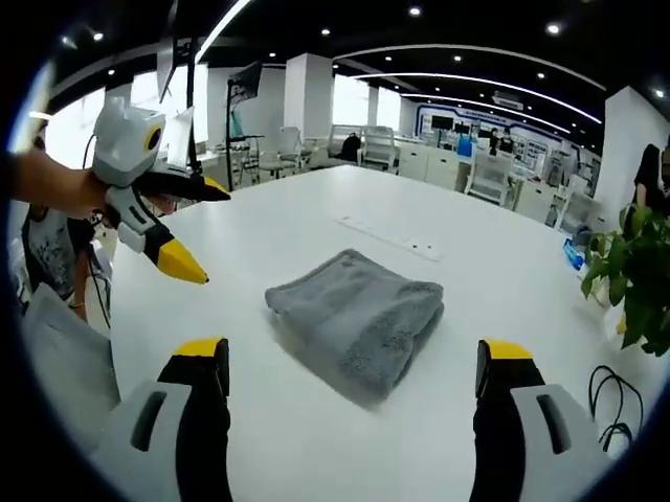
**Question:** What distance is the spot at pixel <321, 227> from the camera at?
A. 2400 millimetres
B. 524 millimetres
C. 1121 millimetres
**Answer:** B

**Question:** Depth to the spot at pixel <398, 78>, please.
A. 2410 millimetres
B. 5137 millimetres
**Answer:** B

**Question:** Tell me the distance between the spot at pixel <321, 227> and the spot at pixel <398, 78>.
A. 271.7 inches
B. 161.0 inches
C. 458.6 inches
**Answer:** A

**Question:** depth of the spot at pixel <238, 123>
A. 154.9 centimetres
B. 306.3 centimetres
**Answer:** A

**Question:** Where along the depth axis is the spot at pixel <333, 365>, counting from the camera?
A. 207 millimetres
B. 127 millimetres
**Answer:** A

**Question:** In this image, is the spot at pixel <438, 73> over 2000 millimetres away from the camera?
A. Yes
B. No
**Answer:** A

